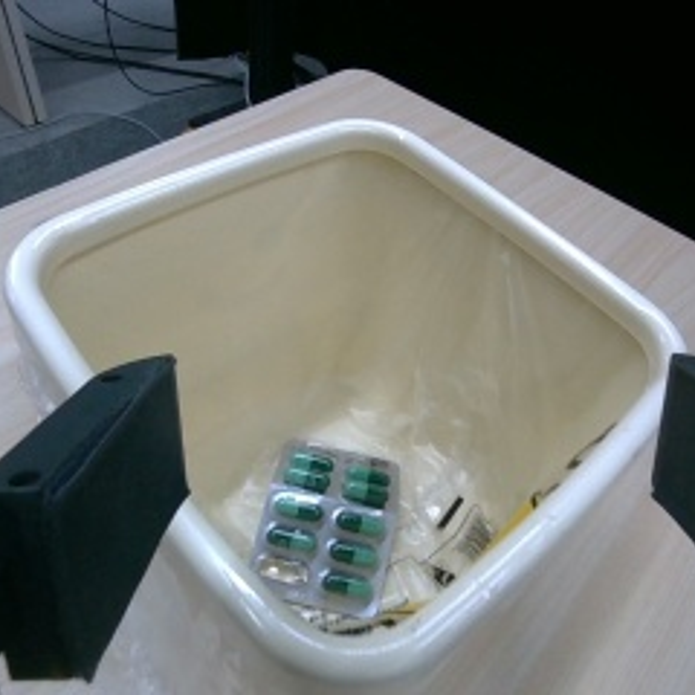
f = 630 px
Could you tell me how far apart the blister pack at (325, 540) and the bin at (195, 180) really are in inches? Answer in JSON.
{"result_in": 6.1}
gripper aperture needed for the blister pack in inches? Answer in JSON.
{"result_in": 2.2}
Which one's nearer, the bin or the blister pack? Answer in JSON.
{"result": "bin"}
